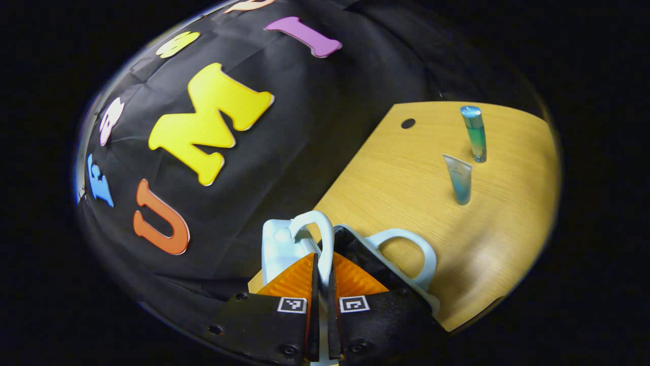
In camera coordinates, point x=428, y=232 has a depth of 9.7in.
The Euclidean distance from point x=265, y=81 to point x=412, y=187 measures 19.6in.
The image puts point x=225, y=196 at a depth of 16.2in.
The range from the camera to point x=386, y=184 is 15.4in.
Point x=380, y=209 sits 14.4in from the camera.
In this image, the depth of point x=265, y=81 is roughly 13.5in.
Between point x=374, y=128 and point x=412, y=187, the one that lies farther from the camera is point x=374, y=128.
